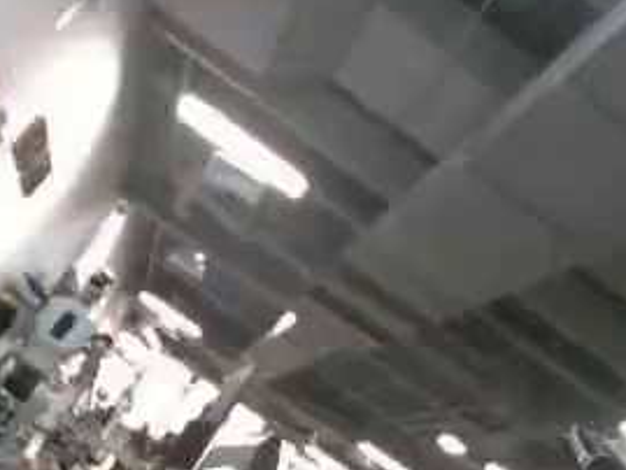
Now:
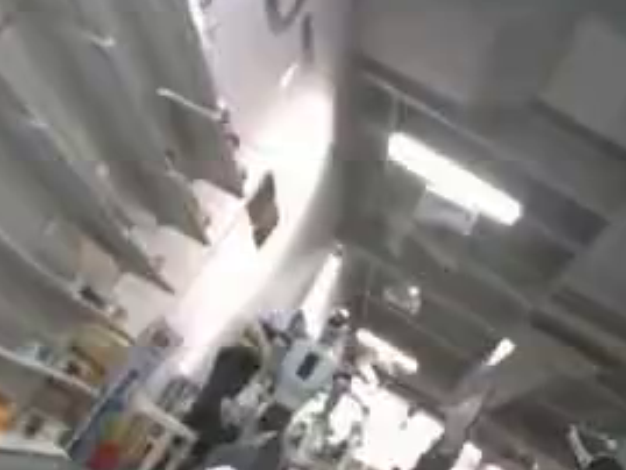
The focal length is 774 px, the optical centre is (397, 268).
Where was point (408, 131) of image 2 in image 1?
[200, 93]
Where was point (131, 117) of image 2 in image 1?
out of view
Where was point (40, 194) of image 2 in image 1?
out of view
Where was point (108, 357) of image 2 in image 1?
out of view
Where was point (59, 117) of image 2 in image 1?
out of view
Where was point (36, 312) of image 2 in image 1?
out of view
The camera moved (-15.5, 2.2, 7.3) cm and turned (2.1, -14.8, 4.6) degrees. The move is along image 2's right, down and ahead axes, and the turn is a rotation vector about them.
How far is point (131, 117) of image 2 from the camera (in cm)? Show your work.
Match in image 1: out of view, so can't triangulate
Estimated depth ≈ 293.6 cm
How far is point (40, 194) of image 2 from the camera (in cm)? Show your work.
Match in image 1: out of view, so can't triangulate
Estimated depth ≈ 288.6 cm
